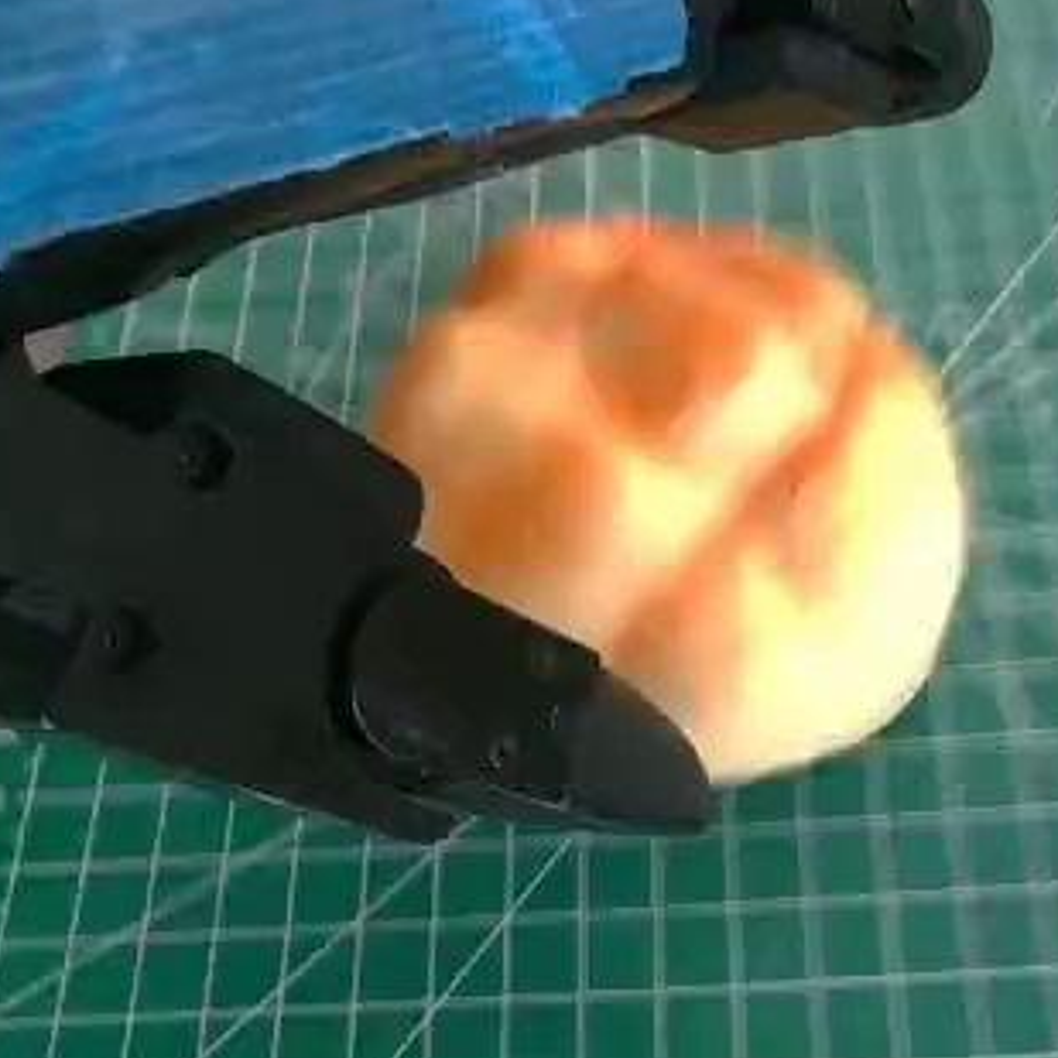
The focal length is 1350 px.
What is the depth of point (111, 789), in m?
0.18
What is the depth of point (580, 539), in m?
0.14
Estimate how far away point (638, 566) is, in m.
0.14
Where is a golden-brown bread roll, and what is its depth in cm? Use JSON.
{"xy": [679, 453], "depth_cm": 14.4}
